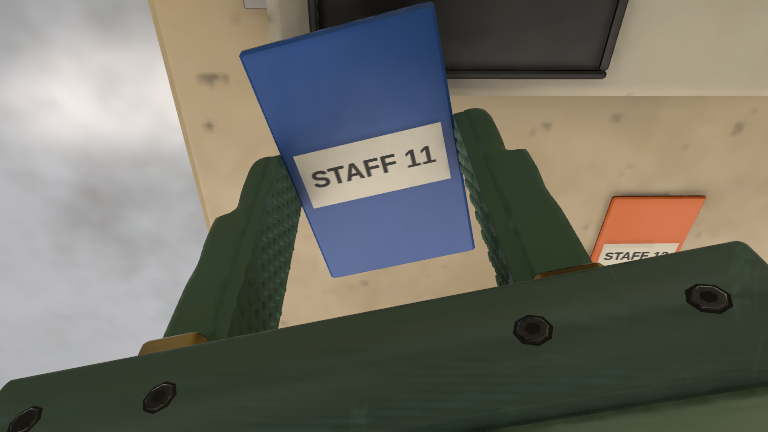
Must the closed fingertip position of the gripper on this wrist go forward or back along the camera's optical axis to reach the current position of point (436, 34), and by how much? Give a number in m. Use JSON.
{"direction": "back", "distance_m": 0.025}

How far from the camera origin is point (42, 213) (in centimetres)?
132.1

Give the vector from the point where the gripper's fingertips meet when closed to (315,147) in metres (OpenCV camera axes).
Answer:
(-0.017, -0.003, -0.007)

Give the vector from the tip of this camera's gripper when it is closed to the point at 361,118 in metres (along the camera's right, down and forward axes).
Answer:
(-0.003, -0.011, -0.012)

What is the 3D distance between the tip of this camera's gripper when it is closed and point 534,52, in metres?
0.071

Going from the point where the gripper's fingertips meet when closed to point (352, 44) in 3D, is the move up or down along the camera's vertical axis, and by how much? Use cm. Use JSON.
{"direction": "up", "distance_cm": 2.8}

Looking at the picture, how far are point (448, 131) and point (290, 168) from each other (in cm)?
5.0

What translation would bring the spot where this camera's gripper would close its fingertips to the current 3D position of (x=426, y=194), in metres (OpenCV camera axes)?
(0.017, 0.011, 0.005)

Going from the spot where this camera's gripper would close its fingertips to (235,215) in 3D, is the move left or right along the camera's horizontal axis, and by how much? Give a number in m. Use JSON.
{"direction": "left", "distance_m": 0.035}

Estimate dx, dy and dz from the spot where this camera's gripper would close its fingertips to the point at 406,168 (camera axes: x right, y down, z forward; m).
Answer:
(0.011, 0.003, -0.002)

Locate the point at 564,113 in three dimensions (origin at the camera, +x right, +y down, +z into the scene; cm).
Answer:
(9.0, -5.1, 23.8)

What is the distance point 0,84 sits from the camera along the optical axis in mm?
1103

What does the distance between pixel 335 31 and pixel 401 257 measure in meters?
0.081

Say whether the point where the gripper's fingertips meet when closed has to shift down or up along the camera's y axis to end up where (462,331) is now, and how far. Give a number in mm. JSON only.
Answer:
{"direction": "down", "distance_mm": 33}

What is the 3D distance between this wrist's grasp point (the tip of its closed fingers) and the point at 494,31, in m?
0.062

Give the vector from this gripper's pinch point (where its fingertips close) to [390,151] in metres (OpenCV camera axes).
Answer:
(0.005, -0.002, -0.006)

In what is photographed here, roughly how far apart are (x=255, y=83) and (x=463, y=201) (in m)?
0.075

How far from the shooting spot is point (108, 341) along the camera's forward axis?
5.401 feet

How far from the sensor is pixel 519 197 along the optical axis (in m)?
0.101

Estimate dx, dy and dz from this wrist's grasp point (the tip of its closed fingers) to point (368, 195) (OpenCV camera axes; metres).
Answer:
(-0.002, 0.011, 0.003)
